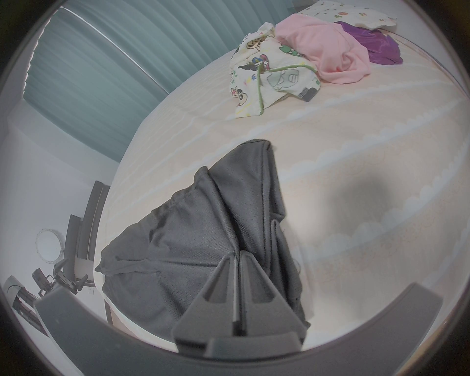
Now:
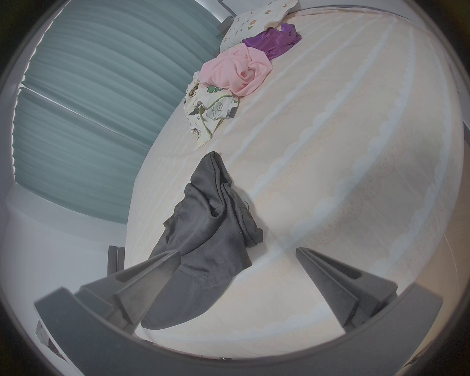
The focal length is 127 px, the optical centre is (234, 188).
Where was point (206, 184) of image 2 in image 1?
[242, 198]
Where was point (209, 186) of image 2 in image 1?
[246, 205]
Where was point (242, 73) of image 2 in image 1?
[343, 54]
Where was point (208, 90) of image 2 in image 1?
[281, 48]
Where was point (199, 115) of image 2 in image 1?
[256, 74]
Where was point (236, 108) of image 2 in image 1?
[316, 92]
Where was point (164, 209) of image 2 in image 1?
[158, 180]
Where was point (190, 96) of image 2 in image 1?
[247, 47]
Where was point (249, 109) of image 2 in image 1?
[337, 104]
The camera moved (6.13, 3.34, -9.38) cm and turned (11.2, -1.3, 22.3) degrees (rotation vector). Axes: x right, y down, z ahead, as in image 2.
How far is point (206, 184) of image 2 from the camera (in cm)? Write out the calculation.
In image 1: (242, 198)
Lens distortion: small
Corrected for the turn = (242, 198) rotated by (-11.2, 1.3, -22.3) degrees = (253, 219)
Disparity in x = 253 - 206 = 47 px
Pixels from centre = 253 - 234 = 19 px
Depth = (focal length · move right - pixels from centre · move ahead) / disparity = (127 · 6.13 - 19 · (-9.38)) / 47 = (778.51 - (-178.22)) / 47 = 956.73 / 47 = 20.4 cm
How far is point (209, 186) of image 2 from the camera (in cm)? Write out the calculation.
In image 1: (246, 205)
Lens distortion: small
Corrected for the turn = (246, 205) rotated by (-11.2, 1.3, -22.3) degrees = (260, 224)
Disparity in x = 260 - 209 = 51 px
Pixels from centre = 260 - 234 = 26 px
Depth = (focal length · move right - pixels from centre · move ahead) / disparity = (127 · 6.13 - 26 · (-9.38)) / 51 = (778.51 - (-243.88)) / 51 = 1022.39 / 51 = 20.0 cm
